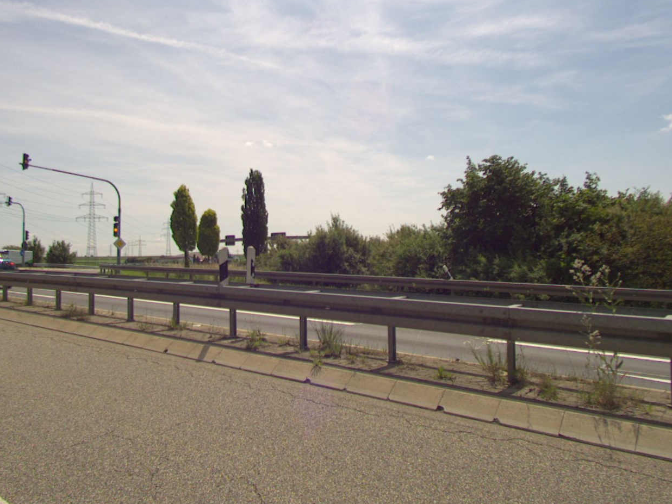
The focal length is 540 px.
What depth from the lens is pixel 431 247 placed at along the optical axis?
72.7ft

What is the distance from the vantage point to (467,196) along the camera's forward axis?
863 inches

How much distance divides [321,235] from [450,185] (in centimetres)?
1067

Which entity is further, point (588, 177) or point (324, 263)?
point (324, 263)

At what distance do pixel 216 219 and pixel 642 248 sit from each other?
38314 millimetres

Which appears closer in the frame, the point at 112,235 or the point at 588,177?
the point at 588,177

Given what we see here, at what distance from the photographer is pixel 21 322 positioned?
32.3 feet

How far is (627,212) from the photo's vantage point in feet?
62.7

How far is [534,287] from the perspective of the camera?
17.3 m

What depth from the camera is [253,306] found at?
717cm

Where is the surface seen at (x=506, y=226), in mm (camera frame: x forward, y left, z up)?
(21923, -6585, 982)

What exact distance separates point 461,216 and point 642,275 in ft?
22.8

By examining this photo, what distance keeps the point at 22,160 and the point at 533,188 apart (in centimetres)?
2557

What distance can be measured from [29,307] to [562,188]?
1944 cm

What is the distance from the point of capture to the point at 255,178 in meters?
59.0

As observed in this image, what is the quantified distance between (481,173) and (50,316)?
60.2ft

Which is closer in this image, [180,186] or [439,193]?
[439,193]

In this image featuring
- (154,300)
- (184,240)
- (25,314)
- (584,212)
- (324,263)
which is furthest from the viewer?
(184,240)

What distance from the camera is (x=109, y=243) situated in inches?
1290

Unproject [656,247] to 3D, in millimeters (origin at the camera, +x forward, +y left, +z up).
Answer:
(18469, -10109, 169)

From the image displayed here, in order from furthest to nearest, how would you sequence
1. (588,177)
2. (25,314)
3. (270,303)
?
1. (588,177)
2. (25,314)
3. (270,303)

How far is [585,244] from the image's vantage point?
19.4 meters

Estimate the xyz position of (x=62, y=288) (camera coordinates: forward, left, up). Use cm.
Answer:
(1010, 533, -70)
